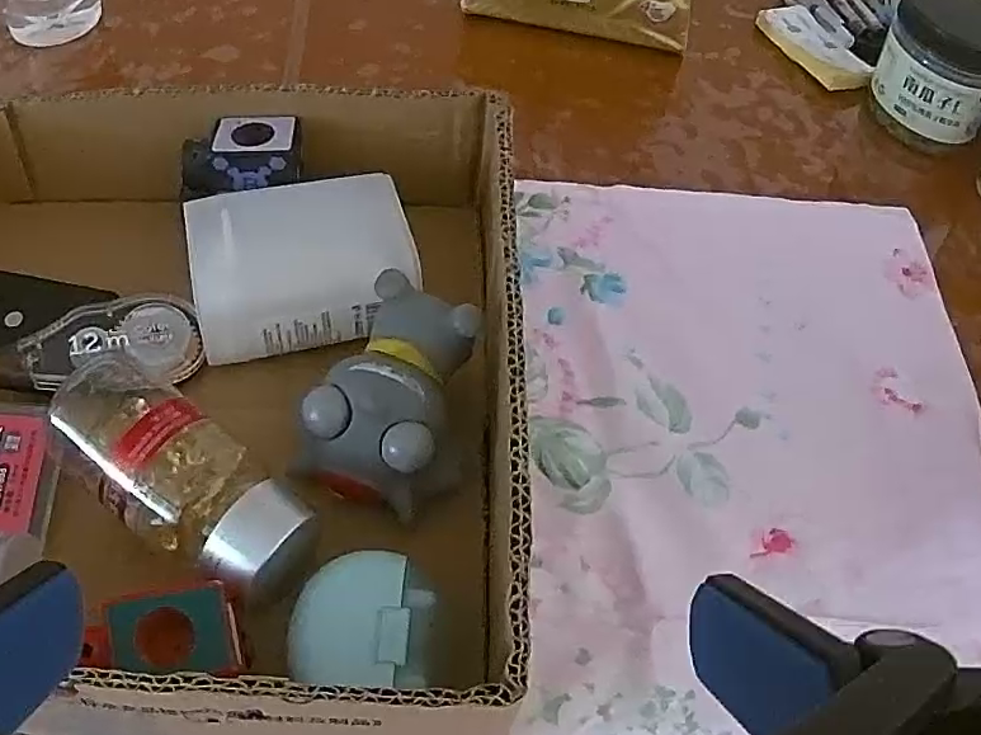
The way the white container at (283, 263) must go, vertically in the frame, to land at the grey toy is down.
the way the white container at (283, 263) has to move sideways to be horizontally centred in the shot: right.
